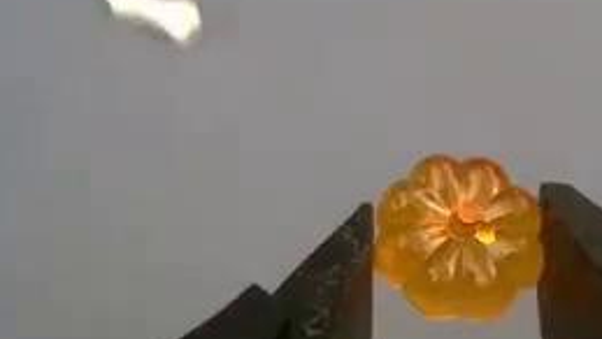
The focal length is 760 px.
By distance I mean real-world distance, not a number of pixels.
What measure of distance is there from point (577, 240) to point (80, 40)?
0.468 ft

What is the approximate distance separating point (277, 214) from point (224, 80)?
1.51 inches

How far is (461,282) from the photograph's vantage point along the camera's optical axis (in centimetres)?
9.7

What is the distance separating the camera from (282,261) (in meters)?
0.159

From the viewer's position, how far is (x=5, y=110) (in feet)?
0.595

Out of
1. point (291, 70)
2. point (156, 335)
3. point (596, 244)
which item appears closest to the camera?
point (596, 244)

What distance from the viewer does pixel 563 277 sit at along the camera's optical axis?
0.277 feet

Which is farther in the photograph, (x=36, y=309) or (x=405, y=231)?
(x=36, y=309)

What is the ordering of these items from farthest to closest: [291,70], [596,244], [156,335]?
1. [291,70]
2. [156,335]
3. [596,244]

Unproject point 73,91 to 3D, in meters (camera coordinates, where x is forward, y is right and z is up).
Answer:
(0.183, -0.054, 0.019)

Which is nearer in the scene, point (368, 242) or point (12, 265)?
point (368, 242)

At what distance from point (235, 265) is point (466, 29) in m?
0.081

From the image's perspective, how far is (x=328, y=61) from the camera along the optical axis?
182 millimetres

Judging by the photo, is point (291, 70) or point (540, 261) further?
point (291, 70)

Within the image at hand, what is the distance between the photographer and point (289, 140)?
17.2cm

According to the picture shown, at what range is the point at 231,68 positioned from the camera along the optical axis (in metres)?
0.183

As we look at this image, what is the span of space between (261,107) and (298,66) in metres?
0.015

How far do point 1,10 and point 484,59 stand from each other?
0.124 meters

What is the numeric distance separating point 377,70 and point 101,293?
0.079 m

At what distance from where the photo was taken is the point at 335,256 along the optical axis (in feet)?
0.266

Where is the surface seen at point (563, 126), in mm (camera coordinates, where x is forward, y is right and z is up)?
(169, 60, 10)

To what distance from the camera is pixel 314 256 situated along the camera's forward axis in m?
0.082

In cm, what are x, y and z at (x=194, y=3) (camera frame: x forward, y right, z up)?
(19.4, -2.7, 4.3)
